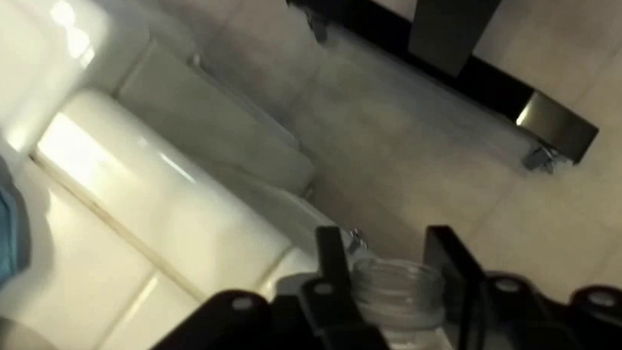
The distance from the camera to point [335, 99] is 121 centimeters.
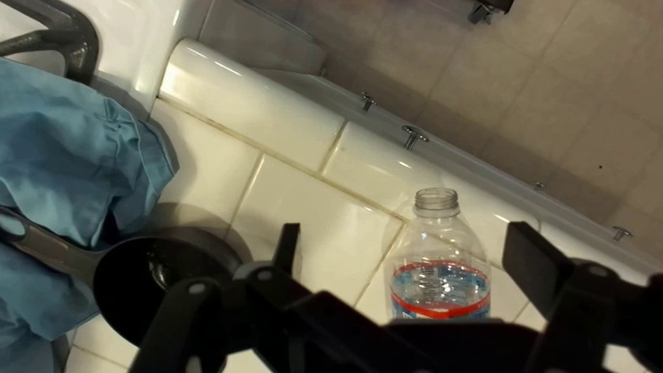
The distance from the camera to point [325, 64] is 115 centimeters.
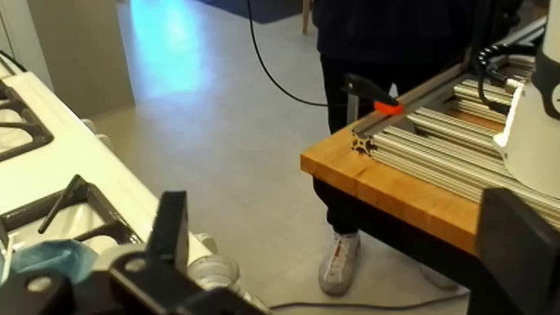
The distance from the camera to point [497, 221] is 15 centimeters.
